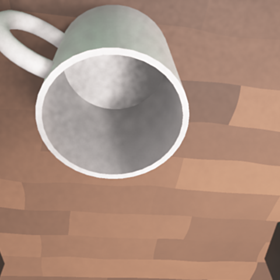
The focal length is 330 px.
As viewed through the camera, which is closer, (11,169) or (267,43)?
(267,43)

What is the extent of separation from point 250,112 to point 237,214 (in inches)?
4.90

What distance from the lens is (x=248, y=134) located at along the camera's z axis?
28.2 cm

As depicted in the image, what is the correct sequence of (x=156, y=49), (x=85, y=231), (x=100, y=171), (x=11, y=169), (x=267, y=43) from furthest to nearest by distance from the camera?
(x=85, y=231), (x=11, y=169), (x=267, y=43), (x=100, y=171), (x=156, y=49)

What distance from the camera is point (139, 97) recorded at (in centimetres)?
25.0

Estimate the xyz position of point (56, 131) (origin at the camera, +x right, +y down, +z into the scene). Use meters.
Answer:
(-0.049, -0.005, 0.189)

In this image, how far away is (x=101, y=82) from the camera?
24.1 centimetres

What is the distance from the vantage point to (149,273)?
0.40 m

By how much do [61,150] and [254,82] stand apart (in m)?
0.16

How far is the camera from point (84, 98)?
9.77 inches

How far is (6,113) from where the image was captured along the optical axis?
10.11 inches

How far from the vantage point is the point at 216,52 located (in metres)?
0.24

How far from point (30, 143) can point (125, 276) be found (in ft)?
0.71

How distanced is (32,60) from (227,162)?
20.1 centimetres

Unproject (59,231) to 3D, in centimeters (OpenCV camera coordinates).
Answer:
(-8.4, 9.6, 34.2)

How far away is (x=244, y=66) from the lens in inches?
9.64

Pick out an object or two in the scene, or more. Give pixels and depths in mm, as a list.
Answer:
- mug (102, 92): 246 mm

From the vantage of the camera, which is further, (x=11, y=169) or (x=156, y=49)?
(x=11, y=169)
